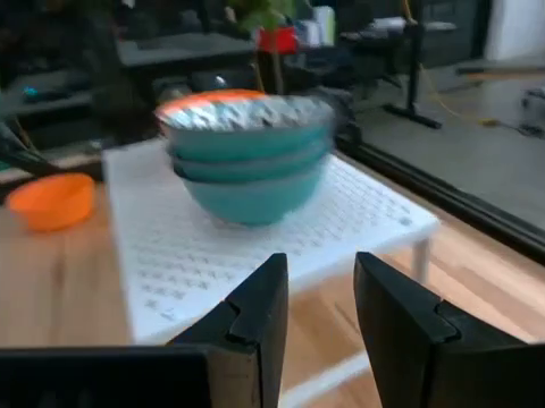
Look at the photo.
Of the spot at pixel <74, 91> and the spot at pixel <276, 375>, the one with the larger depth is the spot at pixel <74, 91>.
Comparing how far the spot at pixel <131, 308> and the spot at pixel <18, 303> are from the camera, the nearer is the spot at pixel <131, 308>.
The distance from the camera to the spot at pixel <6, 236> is 58.8 cm.
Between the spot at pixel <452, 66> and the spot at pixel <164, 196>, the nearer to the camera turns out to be the spot at pixel <164, 196>.
